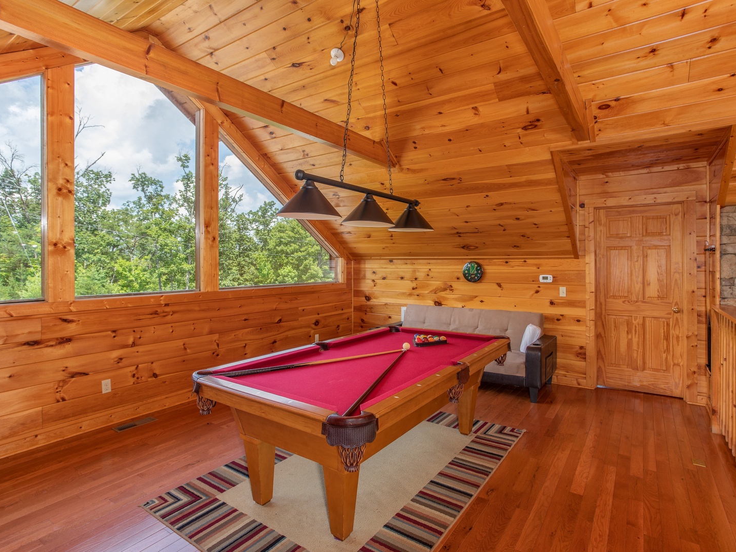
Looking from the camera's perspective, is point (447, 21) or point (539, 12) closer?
point (539, 12)

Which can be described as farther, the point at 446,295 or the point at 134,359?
the point at 446,295

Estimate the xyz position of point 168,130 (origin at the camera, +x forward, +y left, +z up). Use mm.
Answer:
(4088, 1961, 1429)

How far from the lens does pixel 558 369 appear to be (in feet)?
15.9

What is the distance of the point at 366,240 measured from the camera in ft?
19.0

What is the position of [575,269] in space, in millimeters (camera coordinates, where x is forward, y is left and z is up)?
(4734, -2371, 79)

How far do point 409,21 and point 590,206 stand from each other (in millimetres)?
2931

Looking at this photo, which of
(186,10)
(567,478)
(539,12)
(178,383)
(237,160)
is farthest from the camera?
(237,160)

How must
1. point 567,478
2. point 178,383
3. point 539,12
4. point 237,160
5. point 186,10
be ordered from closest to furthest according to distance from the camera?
1. point 539,12
2. point 567,478
3. point 186,10
4. point 178,383
5. point 237,160

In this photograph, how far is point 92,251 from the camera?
352cm

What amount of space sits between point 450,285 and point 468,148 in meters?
2.14

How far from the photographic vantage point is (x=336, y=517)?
205cm

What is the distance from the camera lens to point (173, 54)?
2.38m

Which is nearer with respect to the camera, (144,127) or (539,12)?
(539,12)

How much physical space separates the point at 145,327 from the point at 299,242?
2.35 m

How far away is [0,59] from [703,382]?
6582 mm

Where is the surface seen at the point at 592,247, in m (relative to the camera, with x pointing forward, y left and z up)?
(4.65, -2.52, 0.32)

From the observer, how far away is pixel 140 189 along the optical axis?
152 inches

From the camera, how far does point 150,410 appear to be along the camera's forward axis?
12.6 ft

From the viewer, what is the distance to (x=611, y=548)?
2.04m

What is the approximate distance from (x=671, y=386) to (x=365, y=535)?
12.9ft

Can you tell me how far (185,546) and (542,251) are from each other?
170 inches

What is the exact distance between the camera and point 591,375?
4.65 meters
